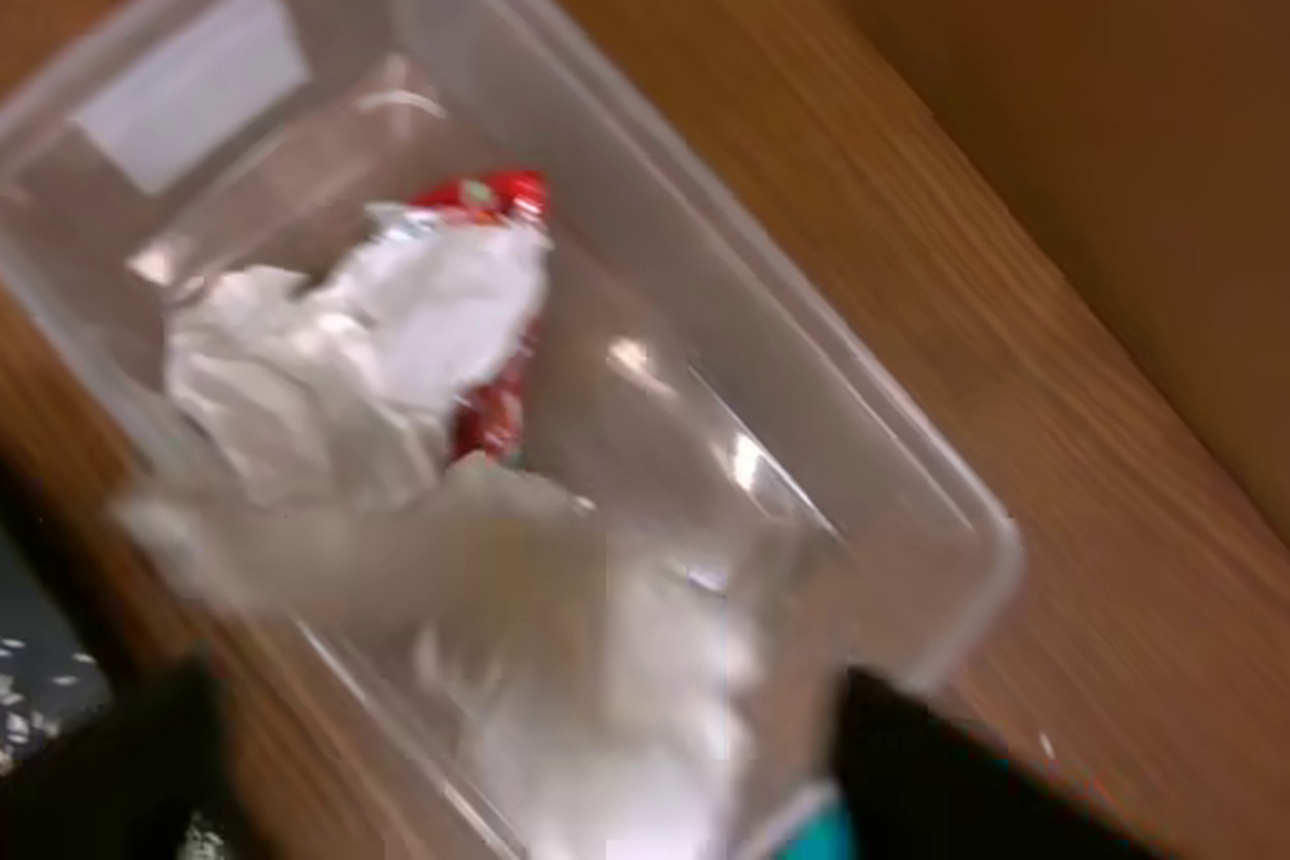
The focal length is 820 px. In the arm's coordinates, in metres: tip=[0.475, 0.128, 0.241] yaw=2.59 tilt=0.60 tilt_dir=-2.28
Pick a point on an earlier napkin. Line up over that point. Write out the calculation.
Earlier napkin: at (313, 368)
Spot straight below the gripper: (458, 572)
Error right in the image: about -0.057 m
Error up in the image: about 0.076 m
Image right, in the arm's axes = (cos(yaw), sin(yaw)) = (cos(2.59), sin(2.59)) = (-0.852, 0.524)
Image up, in the arm's axes = (-sin(yaw), cos(yaw)) = (-0.524, -0.852)
Move = error right * image right + error up * image up = -0.057 * (-0.852, 0.524) + 0.076 * (-0.524, -0.852) = (0.009, -0.095) m
Goal = tip + move = (0.475, 0.128) + (0.009, -0.095) = (0.484, 0.033) m
Distance to move = sqrt(0.009^2 + (-0.095)^2) = 0.095 m
Lined up before moving (within 0.02 m)? 0.095 >= 0.02, so no
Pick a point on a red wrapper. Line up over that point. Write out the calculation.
Red wrapper: at (506, 199)
Spot straight below the gripper: (458, 572)
Error right in the image: about 0.013 m
Error up in the image: about 0.139 m
Image right, in the arm's axes = (cos(yaw), sin(yaw)) = (cos(2.59), sin(2.59)) = (-0.852, 0.524)
Image up, in the arm's axes = (-sin(yaw), cos(yaw)) = (-0.524, -0.852)
Move = error right * image right + error up * image up = 0.013 * (-0.852, 0.524) + 0.139 * (-0.524, -0.852) = (-0.084, -0.112) m
Goal = tip + move = (0.475, 0.128) + (-0.084, -0.112) = (0.391, 0.016) m
Distance to move = sqrt((-0.084)^2 + (-0.112)^2) = 0.140 m
Lined up before moving (within 0.02 m)? 0.140 >= 0.02, so no
